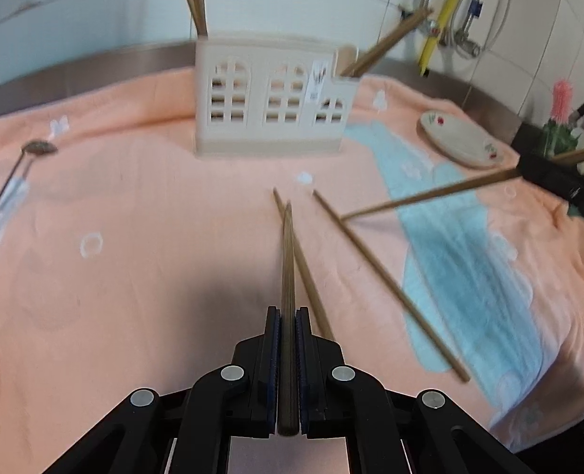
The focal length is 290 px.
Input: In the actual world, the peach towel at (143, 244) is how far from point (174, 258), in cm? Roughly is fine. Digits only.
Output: 3
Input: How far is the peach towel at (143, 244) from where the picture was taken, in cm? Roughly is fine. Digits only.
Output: 23
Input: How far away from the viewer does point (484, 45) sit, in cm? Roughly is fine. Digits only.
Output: 48
